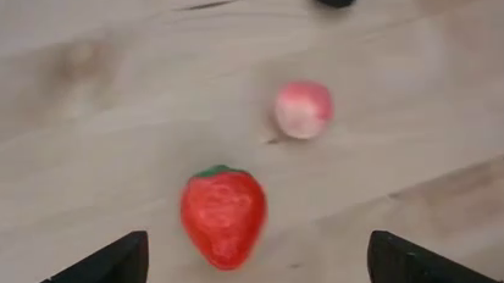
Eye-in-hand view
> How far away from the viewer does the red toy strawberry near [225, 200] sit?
17.8 cm.
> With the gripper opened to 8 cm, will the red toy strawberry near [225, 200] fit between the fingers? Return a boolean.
True
